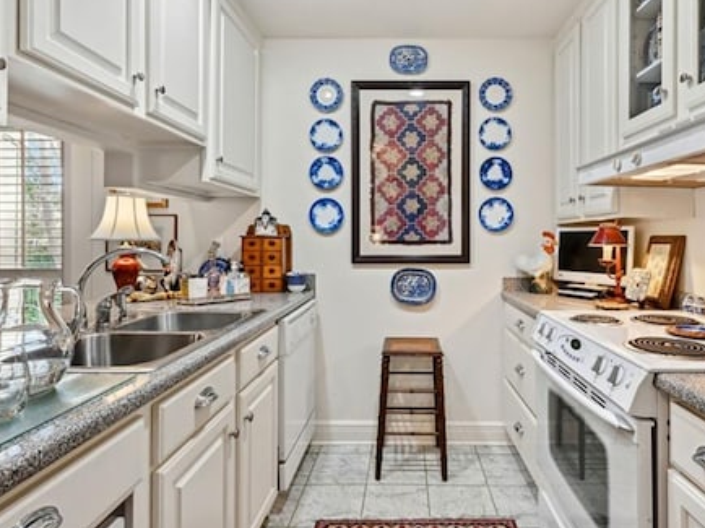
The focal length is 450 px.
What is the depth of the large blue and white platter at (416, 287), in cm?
279.3
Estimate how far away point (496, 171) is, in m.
2.81
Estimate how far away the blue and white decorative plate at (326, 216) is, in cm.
281.2
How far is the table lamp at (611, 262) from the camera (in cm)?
219.3
